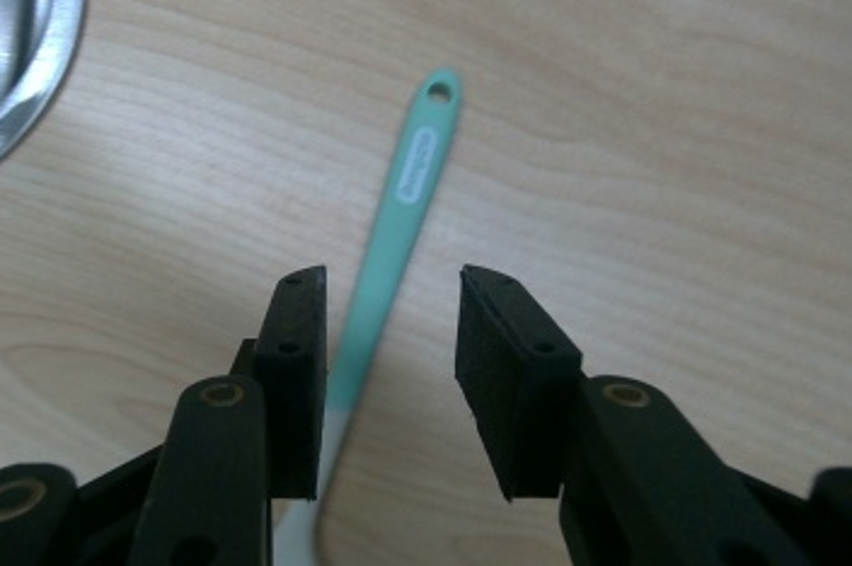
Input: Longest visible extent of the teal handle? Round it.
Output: 4 inches
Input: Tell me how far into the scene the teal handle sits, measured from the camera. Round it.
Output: 6 inches
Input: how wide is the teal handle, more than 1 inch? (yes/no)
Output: No
